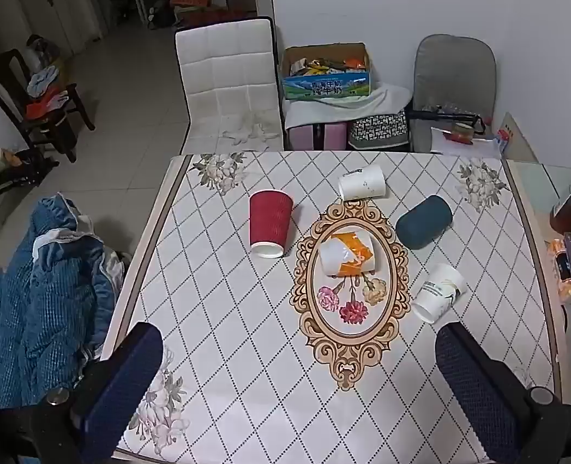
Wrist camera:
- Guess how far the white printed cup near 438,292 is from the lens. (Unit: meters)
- 0.498 m
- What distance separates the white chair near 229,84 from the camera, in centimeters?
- 121.9 cm
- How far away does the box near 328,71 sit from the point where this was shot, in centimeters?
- 115.8 cm
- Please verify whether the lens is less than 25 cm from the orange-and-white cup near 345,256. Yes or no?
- no
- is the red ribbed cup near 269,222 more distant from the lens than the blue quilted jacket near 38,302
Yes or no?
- no
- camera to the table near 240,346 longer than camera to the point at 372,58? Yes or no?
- no
